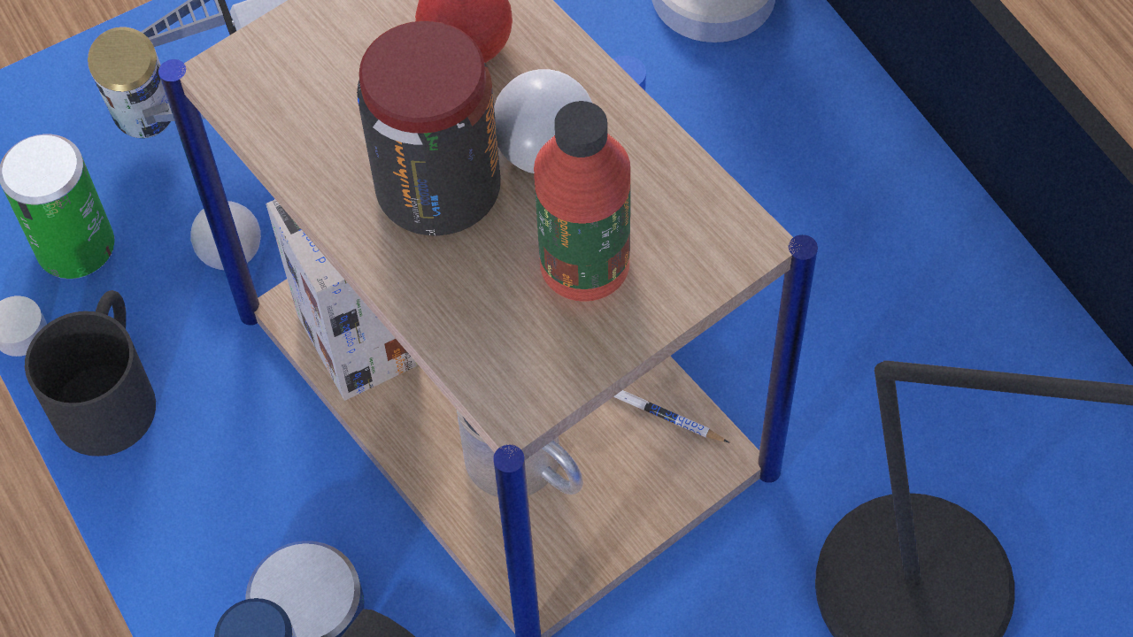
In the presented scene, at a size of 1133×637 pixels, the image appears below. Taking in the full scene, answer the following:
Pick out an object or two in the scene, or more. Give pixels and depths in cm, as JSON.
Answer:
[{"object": "mug", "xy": [88, 372], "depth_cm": 160.6}, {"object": "jar", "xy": [429, 127], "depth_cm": 117.0}]

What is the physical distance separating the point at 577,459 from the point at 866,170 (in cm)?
36.9

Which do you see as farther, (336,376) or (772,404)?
(336,376)

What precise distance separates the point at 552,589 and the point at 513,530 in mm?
235

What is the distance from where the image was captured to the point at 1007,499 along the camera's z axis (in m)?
1.537

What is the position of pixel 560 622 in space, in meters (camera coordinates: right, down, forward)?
(-0.004, 0.225, 1.482)

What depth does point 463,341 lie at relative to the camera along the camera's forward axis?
4.054 ft

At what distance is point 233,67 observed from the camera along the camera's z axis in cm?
134.4

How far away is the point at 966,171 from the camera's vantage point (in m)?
1.687

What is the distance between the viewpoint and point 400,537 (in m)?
1.533

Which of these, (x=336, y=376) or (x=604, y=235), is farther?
(x=336, y=376)

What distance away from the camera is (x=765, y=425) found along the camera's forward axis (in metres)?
1.475

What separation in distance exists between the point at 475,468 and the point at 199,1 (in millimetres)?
463

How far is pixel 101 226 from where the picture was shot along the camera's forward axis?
64.02 inches

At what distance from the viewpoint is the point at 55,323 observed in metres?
1.535

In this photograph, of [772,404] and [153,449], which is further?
[153,449]

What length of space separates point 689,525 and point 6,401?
133.7 cm

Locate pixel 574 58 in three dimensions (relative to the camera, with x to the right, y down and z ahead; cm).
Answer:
(0.6, -17.4, 134.1)
